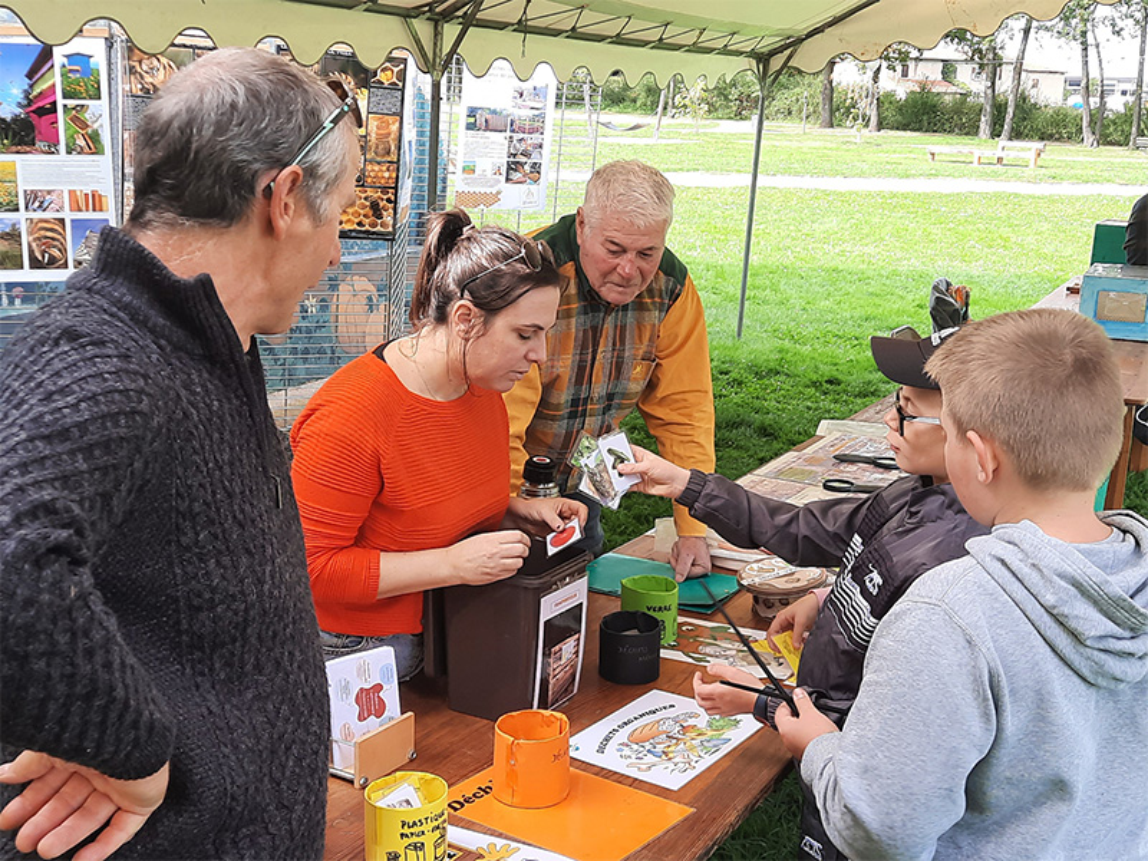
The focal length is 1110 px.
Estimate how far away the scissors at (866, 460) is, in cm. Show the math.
Opposite edges: (833, 455), (897, 465)
Real size across the line of sight ≈ 23.2 cm
Size in pixels = √((897 − 833)² + (465 − 455)²) = 65 px
Depth = focal length × real size / size in pixels = 1110 × 23.2 / 65 = 396.2 cm
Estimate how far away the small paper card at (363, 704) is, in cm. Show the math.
Opposite edges: (346, 655), (351, 779)
Real size across the line of sight ≈ 20.2 cm
Size in pixels = √((351 − 346)² + (779 − 655)²) = 124 px
Depth = focal length × real size / size in pixels = 1110 × 20.2 / 124 = 180.8 cm
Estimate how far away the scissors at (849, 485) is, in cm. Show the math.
Opposite edges: (822, 483), (879, 489)
Real size across the line of sight ≈ 18.4 cm
Size in pixels = √((879 − 822)² + (489 − 483)²) = 57 px
Depth = focal length × real size / size in pixels = 1110 × 18.4 / 57 = 358.3 cm
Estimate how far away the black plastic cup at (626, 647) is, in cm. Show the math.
Opposite edges: (629, 610), (629, 685)
Real size across the line of sight ≈ 14.8 cm
Size in pixels = 685 − 610 = 75 px
Depth = focal length × real size / size in pixels = 1110 × 14.8 / 75 = 219.0 cm
